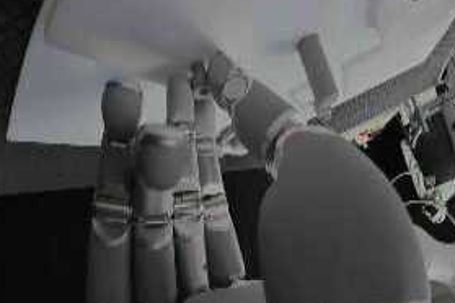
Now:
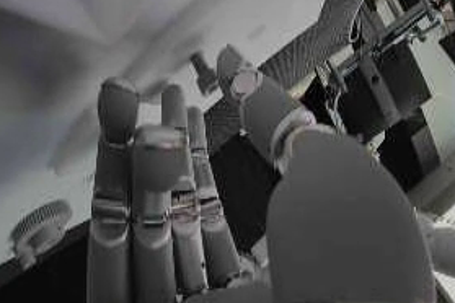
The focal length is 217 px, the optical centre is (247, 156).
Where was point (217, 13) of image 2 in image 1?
[394, 49]
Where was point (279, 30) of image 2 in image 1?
[405, 63]
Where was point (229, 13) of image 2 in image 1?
[396, 50]
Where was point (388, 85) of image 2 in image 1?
out of view
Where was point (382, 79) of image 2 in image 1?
out of view
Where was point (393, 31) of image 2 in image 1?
out of view
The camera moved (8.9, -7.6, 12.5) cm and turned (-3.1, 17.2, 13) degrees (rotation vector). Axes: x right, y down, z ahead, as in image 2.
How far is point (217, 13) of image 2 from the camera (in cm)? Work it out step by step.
Same point in image 1: (394, 49)
Lens distortion: too large to triangulate
Estimated depth: about 10.6 cm
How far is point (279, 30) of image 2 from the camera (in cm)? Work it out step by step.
Same point in image 1: (405, 63)
Lens distortion: too large to triangulate
Estimated depth: about 18.9 cm
